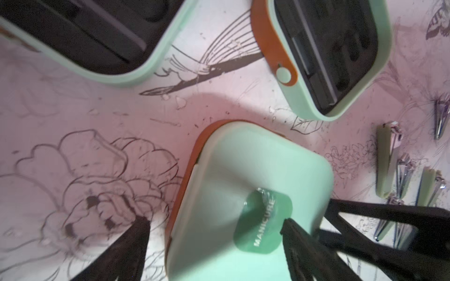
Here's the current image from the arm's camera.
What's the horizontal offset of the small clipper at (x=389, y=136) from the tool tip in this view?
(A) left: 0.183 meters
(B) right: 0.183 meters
(B) right: 0.183 meters
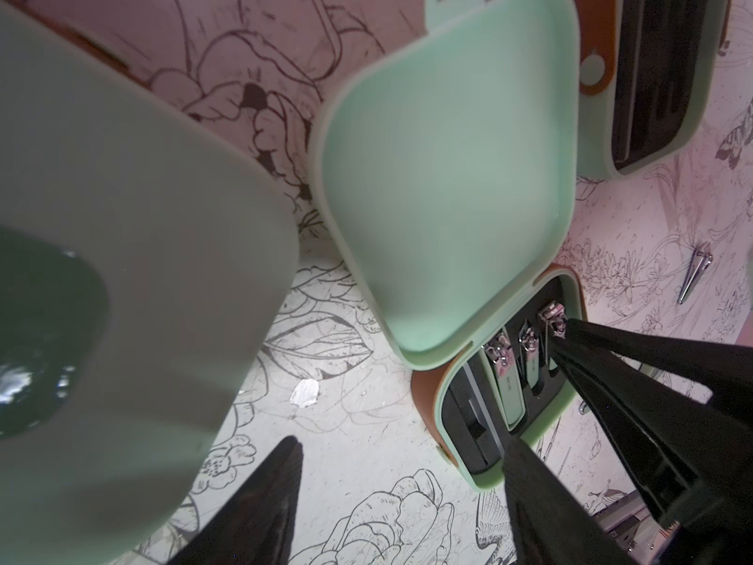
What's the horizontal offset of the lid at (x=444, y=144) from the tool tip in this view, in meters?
right: 0.014 meters
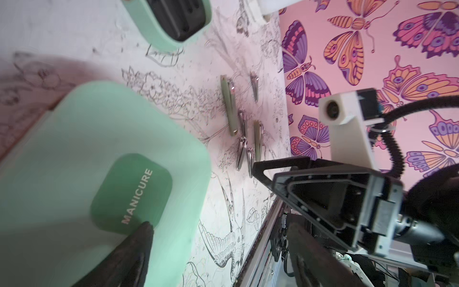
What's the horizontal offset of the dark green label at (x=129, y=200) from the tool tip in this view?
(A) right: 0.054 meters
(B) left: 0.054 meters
(B) left: 0.054 meters
